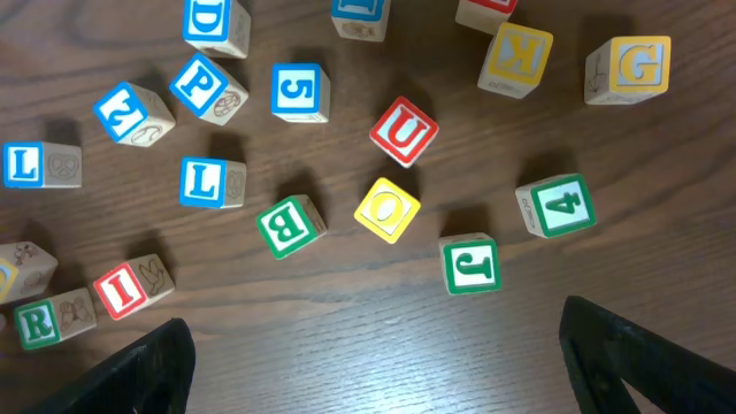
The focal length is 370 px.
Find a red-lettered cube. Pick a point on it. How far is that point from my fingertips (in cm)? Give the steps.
Where the fingertips would meet: pixel (363, 342), depth ≈ 9.5 cm
Red-lettered cube: pixel (405, 131), depth ≈ 21.8 cm
Ahead = object depth - fingertip depth = 21.8 - 9.5 = 12.3 cm
Right of the fingertips ≈ 2.4 cm
Down from the fingertips ≈ -7.8 cm
Distance = √(ahead² + right² + down²) = √(12.3² + 2.4² + (-7.8)²) = 14.8 cm
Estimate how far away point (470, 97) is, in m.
0.243
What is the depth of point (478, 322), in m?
0.247
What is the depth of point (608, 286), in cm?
23.7
